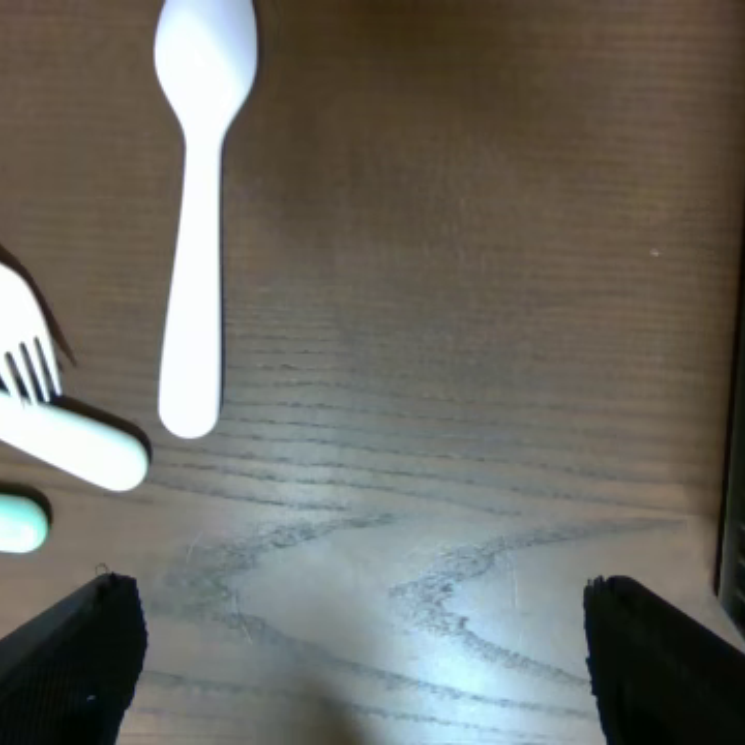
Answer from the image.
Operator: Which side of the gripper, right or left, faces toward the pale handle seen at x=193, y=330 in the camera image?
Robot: left
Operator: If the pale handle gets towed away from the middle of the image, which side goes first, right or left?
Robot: left
